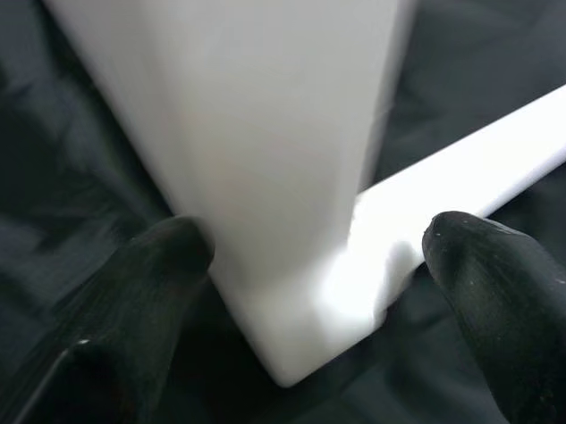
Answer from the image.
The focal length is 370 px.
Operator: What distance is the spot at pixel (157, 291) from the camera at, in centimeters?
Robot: about 7.1 cm
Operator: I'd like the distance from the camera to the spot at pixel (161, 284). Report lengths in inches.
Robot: about 2.8 in
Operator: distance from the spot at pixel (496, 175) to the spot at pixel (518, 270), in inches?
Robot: about 3.6 in
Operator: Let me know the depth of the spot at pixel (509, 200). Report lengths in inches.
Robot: about 5.9 in
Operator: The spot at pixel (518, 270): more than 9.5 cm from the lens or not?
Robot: no
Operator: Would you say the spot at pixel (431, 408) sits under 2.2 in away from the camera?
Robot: no
